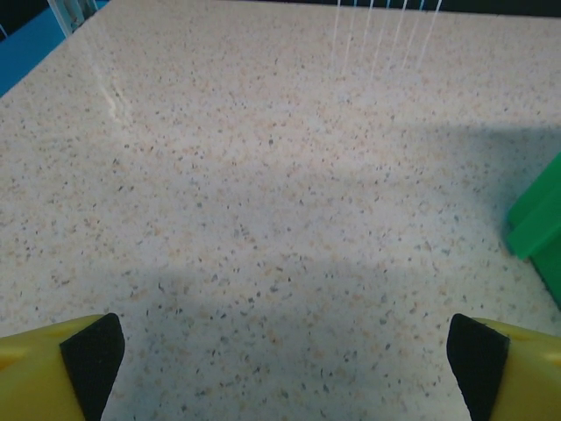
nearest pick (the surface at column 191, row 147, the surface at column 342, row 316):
The surface at column 342, row 316
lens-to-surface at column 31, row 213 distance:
7.8 inches
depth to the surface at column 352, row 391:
5.5 inches
